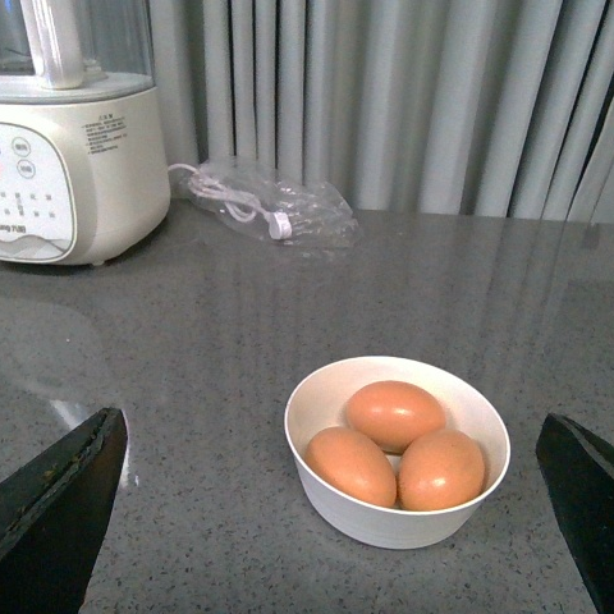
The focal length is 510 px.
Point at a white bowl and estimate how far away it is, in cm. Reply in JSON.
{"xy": [316, 402], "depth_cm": 30.4}
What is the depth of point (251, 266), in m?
0.537
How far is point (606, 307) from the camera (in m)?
0.476
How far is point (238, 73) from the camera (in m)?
0.630
